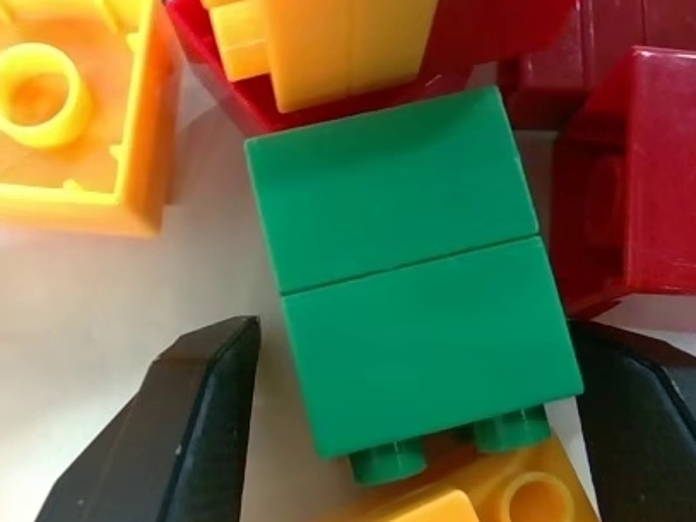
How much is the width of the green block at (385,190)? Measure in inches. 0.8 inches
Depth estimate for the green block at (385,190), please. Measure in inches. 3.4 inches
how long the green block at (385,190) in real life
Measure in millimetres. 33 millimetres
